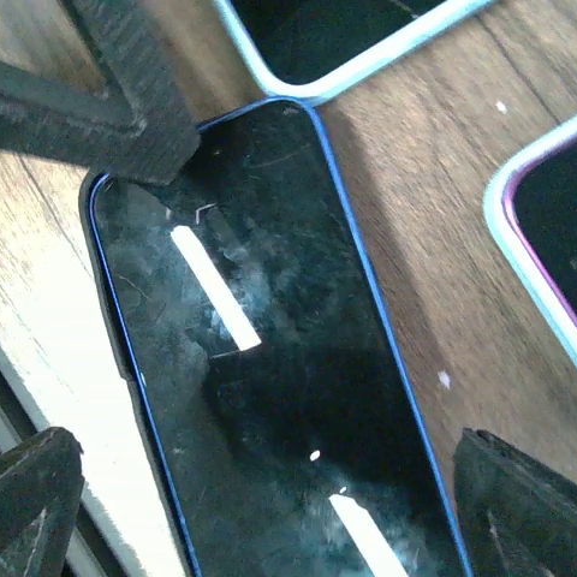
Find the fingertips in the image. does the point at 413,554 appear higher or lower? lower
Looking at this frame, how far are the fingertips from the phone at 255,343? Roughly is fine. 4 centimetres
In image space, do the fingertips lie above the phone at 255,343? no
